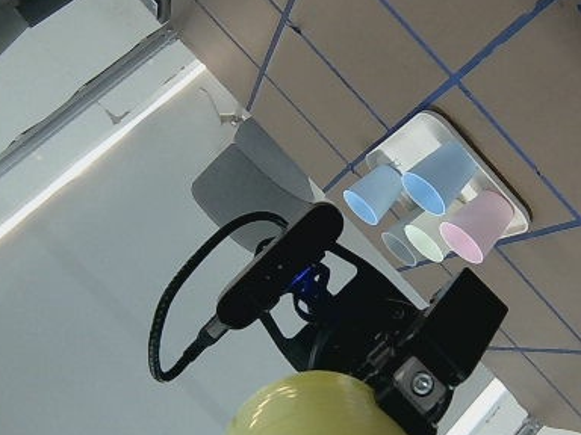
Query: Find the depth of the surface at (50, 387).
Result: About 98.3 inches
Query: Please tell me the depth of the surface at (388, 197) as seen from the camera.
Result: About 45.6 inches
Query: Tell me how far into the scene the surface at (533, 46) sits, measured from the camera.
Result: About 27.5 inches
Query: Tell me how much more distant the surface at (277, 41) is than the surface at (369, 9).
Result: About 11.0 inches
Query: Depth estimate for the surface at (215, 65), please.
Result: About 58.6 inches
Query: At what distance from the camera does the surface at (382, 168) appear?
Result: About 45.8 inches
